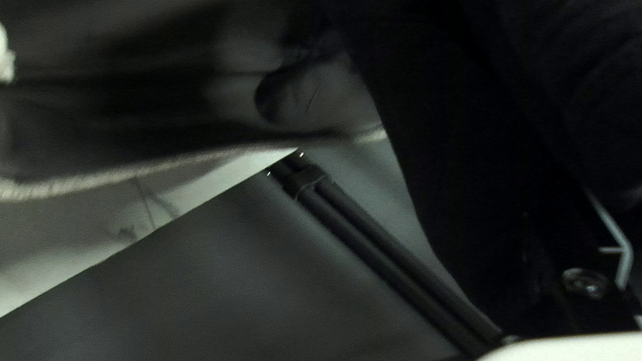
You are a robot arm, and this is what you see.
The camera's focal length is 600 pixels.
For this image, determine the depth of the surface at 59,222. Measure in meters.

That's 0.461 m.

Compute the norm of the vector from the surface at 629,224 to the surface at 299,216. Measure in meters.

The distance is about 0.475 m.

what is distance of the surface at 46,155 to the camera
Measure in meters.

Looks like 0.306 m.

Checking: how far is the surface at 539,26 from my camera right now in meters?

Close to 0.116 m.

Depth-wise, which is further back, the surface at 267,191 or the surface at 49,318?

The surface at 267,191 is the farther one.

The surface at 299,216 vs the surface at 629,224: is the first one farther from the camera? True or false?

True.

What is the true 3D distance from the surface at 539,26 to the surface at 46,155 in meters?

They're about 0.260 m apart.

